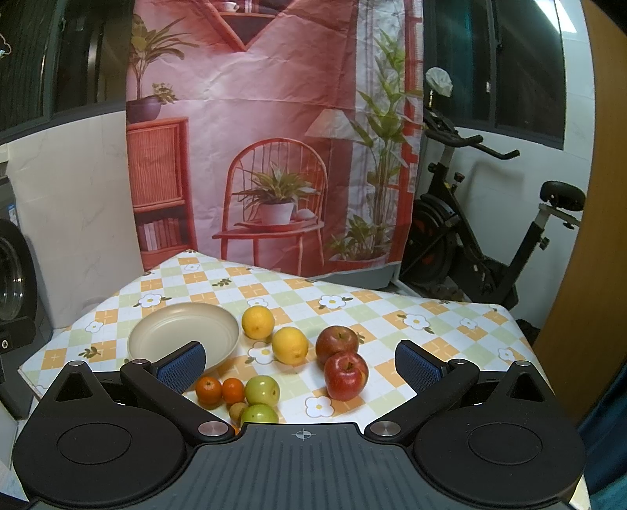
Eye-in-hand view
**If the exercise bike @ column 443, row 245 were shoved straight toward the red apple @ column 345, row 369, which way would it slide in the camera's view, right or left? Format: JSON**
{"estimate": "left"}

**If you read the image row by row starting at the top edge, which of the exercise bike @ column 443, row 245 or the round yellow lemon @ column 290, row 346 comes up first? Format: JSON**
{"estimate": "the exercise bike"}

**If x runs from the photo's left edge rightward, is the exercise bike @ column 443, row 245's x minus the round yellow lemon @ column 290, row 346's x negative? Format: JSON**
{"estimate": "no"}

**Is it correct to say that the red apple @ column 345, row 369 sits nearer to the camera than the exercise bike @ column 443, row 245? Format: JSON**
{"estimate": "yes"}

